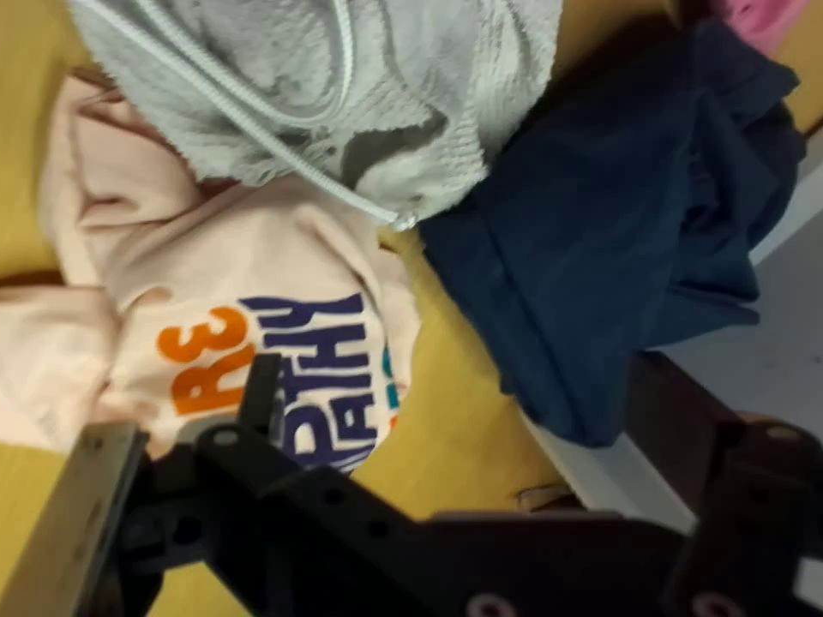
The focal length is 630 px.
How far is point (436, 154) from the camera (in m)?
0.297
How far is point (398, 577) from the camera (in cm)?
7.4
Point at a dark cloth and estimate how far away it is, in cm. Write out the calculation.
Pixel: (589, 249)
Opposite edges: (489, 351), (784, 106)
Size in the image = sqrt((784 - 489)^2 + (351 - 106)^2) = 383 px
True size: about 20.0 cm
Depth = focal length * true size / size in the image = 630 * 20.0 / 383 = 32.9 cm
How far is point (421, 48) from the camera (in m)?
0.234
